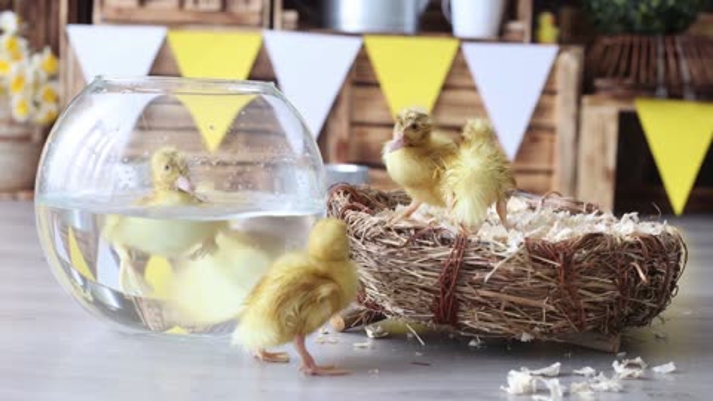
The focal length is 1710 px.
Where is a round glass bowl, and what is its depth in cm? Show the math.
Location: (176, 196)
Opposite edges: (45, 247), (315, 146)
Size in pixels = √((315 − 45)² + (247 − 146)²) = 288 px
Actual size ≈ 27.0 cm
Depth = focal length × actual size / size in pixels = 1710 × 27.0 / 288 = 160.3 cm
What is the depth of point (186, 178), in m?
1.60
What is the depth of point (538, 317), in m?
1.59
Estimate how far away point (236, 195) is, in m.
1.62
